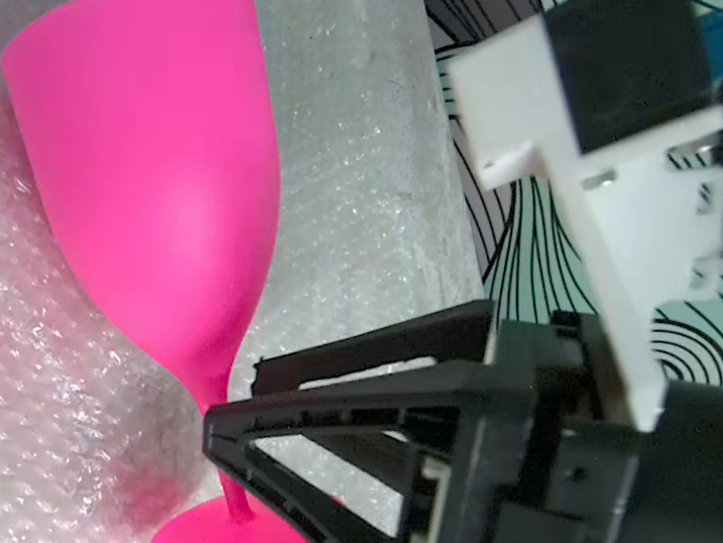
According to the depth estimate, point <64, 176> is 19.6 cm from the camera.
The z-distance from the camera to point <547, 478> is 17.4 cm.
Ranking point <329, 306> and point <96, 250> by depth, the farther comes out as point <329, 306>.
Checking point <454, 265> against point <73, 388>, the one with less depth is point <73, 388>.
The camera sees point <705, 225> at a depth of 19.3 cm.
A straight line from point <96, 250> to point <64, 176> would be 2.3 cm long.
